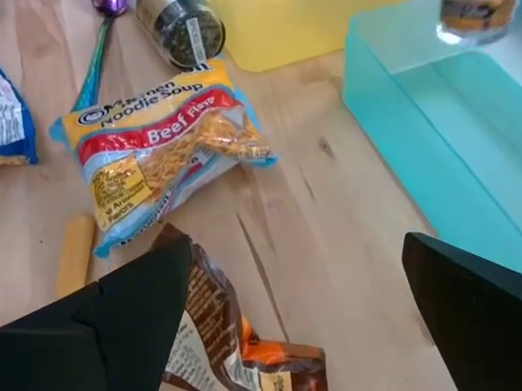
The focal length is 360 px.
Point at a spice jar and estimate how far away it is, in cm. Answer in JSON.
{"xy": [182, 23], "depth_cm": 27.1}
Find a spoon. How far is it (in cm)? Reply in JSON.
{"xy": [87, 91], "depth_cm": 29.3}
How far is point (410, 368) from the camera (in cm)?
20.4
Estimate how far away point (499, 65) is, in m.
0.337
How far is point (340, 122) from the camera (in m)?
0.293
